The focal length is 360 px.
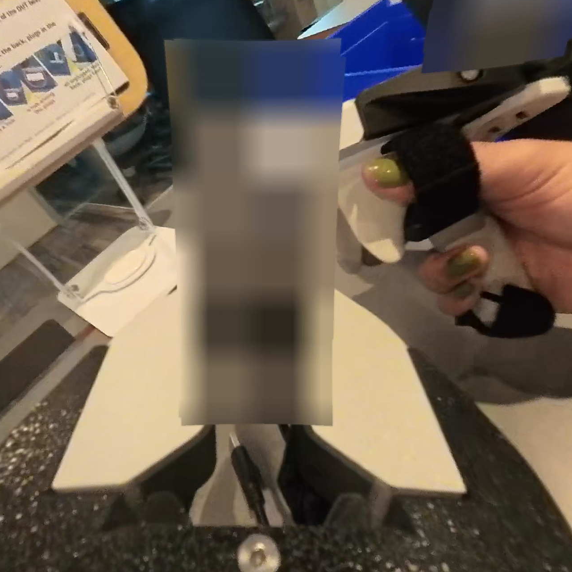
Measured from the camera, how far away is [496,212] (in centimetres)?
15.5

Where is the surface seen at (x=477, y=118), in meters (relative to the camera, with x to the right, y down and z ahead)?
(0.071, -0.063, 0.150)

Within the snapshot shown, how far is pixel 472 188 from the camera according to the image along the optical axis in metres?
0.135

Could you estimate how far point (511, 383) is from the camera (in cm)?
19.9

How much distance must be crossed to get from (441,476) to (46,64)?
47.4 cm

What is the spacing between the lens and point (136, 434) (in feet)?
0.218

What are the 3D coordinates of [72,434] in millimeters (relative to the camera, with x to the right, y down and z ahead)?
(-43, 29, 65)

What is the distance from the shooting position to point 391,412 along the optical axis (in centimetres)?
7.7

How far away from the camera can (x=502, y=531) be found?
0.189 feet

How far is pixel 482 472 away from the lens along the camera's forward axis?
0.218 ft

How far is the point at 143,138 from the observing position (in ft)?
9.256

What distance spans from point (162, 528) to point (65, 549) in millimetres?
15

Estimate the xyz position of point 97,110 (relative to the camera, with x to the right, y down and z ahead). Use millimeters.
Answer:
(-199, -181, 369)

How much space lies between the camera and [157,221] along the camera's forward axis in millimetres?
546
